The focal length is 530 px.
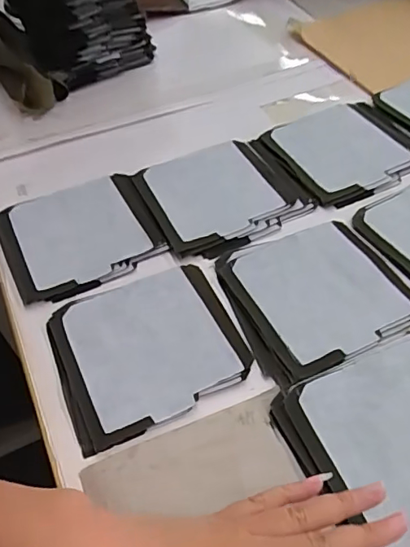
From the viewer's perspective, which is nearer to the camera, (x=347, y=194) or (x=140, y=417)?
(x=140, y=417)

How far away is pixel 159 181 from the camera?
54.1cm

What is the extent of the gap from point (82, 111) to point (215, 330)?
0.381 metres

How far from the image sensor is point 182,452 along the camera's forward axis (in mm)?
343

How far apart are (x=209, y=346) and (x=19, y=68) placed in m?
0.466

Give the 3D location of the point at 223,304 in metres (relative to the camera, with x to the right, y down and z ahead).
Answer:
(0.016, 0.026, 0.435)

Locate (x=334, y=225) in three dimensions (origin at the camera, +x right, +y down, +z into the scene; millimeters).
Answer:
(119, -43, 481)

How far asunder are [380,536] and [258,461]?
0.095 m

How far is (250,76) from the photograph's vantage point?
0.678 metres

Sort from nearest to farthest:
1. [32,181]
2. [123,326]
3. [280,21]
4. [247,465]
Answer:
[247,465]
[123,326]
[32,181]
[280,21]

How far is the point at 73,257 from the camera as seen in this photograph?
475mm

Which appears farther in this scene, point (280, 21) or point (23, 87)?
point (280, 21)

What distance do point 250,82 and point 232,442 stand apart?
1.564 feet

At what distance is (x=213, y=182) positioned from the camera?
531 millimetres

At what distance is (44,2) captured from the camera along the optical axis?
634mm

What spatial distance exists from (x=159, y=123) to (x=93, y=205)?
6.16 inches

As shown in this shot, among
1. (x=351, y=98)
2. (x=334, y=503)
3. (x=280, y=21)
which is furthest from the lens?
(x=280, y=21)

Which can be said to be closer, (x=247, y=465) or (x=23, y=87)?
(x=247, y=465)

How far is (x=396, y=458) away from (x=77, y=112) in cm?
53.4

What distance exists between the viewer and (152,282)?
45.4 cm

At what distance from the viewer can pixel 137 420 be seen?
14.17 inches

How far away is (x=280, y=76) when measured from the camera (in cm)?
66.9

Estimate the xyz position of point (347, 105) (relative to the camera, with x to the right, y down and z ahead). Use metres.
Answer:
(0.165, -0.192, 0.619)
